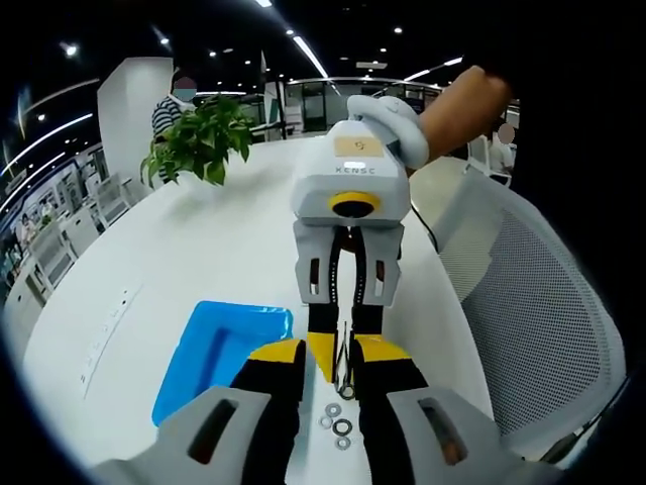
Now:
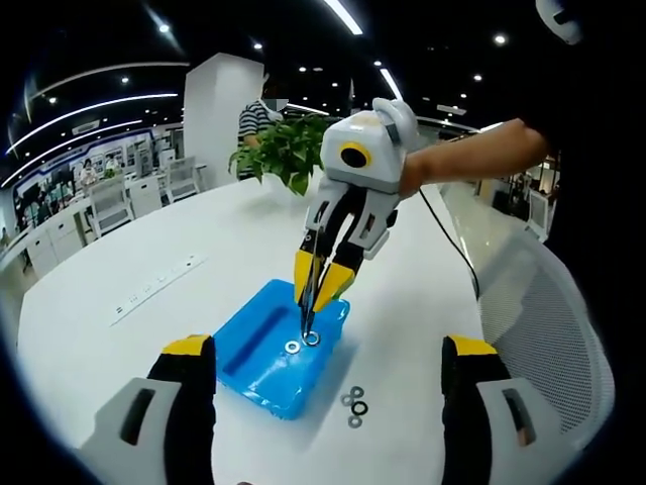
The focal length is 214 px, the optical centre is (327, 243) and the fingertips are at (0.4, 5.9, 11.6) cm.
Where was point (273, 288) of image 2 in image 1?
[202, 313]
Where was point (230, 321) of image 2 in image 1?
[169, 370]
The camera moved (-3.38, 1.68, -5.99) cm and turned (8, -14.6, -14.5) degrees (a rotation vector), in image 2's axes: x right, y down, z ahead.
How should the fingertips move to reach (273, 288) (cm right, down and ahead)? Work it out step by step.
Match in image 1: (202, 313)
Lens distortion: too large to triangulate
Depth by eye ≈ 29.9 cm
Right of the camera ≈ -7.9 cm
Down from the camera ≈ 6.5 cm
From the fingertips = (right, down, depth) - fingertips = (-7.9, 6.5, 29.9) - (0.4, 5.9, 11.6) = (-8.3, 0.6, 18.3) cm
If I closed now, would that point be between the fingertips? no
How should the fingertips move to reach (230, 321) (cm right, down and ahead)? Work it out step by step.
Match in image 1: (169, 370)
Lens distortion: too large to triangulate
Depth by eye ≈ 22.4 cm
Right of the camera ≈ -11.6 cm
Down from the camera ≈ 9.3 cm
From the fingertips = (right, down, depth) - fingertips = (-11.6, 9.3, 22.4) - (0.4, 5.9, 11.6) = (-12.0, 3.4, 10.8) cm
If I closed now, would that point be between the fingertips? no
